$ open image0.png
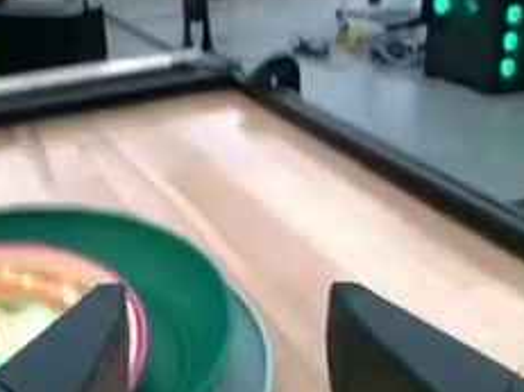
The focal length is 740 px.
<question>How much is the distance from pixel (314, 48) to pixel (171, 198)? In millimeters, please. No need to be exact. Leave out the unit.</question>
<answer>3625</answer>
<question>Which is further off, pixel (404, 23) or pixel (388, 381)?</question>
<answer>pixel (404, 23)</answer>
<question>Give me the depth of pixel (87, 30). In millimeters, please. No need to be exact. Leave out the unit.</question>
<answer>2723</answer>
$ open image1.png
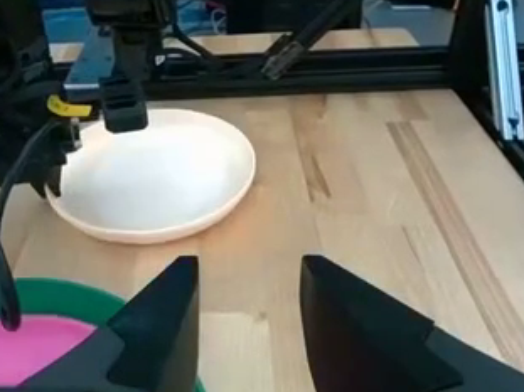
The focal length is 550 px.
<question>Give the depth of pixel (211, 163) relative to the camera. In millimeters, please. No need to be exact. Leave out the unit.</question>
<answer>509</answer>
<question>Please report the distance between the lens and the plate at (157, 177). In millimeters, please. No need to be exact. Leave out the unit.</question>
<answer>495</answer>
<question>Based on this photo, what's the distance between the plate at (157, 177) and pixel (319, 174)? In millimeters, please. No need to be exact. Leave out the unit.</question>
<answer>148</answer>
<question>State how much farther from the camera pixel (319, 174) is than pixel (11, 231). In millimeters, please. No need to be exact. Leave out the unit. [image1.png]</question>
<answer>71</answer>
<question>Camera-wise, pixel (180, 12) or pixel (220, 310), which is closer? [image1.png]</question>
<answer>pixel (220, 310)</answer>
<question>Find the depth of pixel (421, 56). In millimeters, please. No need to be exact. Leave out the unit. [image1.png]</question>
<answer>653</answer>
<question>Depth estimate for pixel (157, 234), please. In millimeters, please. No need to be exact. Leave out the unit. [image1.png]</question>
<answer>417</answer>
